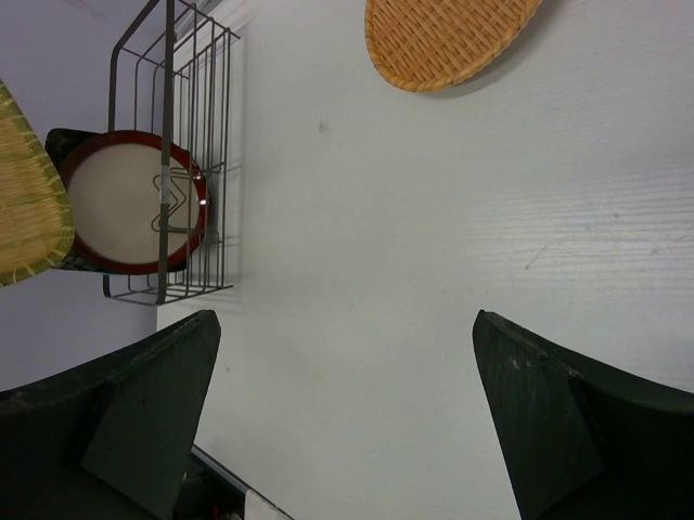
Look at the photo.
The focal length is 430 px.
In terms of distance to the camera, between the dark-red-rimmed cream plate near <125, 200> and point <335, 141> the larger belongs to the dark-red-rimmed cream plate near <125, 200>.
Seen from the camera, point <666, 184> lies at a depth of 9 in.
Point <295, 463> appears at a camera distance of 19 in.
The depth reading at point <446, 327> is 13 in.
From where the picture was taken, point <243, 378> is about 22 in away.
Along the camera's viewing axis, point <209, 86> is 25 in out.
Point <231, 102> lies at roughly 24 in from the camera.
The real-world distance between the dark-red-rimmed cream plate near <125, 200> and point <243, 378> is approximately 12 in.
